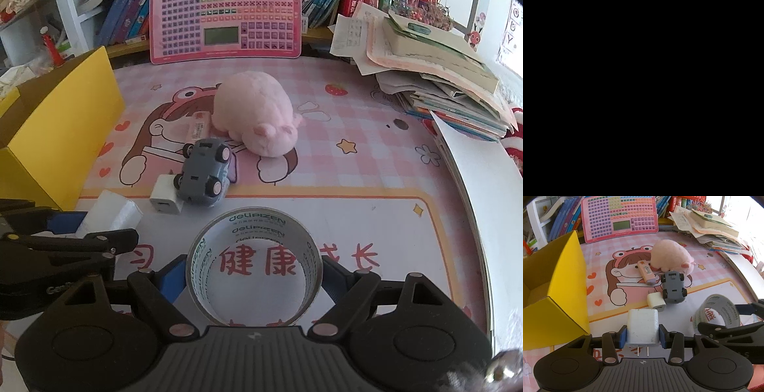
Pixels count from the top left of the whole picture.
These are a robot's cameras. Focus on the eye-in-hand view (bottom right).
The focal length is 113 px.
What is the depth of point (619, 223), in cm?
37.2
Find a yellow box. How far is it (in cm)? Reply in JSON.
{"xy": [554, 292], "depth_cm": 9.1}
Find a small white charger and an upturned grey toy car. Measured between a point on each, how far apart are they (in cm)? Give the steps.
Small white charger: pixel (656, 301), depth ≈ 19.4 cm
Upturned grey toy car: pixel (673, 288), depth ≈ 19.3 cm
Offset across the image ≈ 3.9 cm
Depth offset = 19.4 − 19.3 = 0.1 cm
Straight-line distance = √(offset across the image² + depth offset²) = √(3.9² + 0.1²) = 3.9 cm
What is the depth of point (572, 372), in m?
0.042
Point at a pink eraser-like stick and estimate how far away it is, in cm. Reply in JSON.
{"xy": [645, 272], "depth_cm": 25.0}
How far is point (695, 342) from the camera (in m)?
0.079
